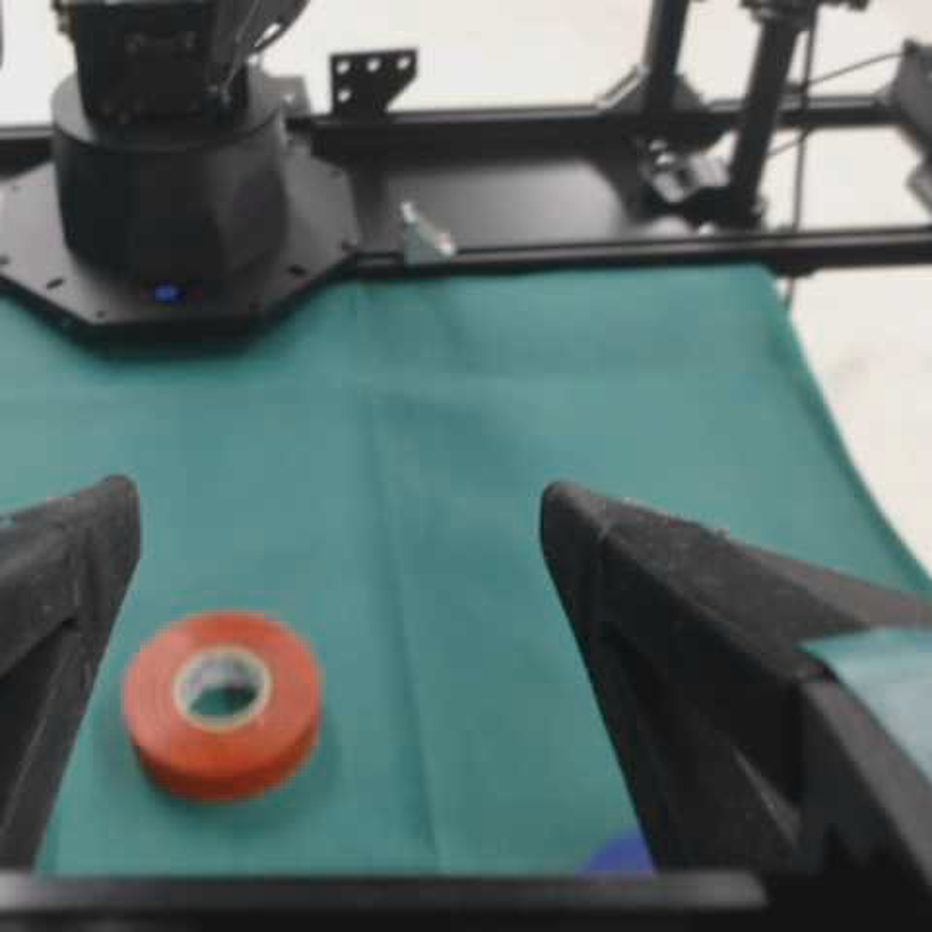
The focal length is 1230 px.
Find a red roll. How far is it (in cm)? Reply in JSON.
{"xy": [208, 758], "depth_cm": 45.3}
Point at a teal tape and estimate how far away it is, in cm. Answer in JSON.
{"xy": [915, 678], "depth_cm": 9.2}
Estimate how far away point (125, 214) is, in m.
0.662
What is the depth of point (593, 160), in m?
0.850
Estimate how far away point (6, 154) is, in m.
0.838
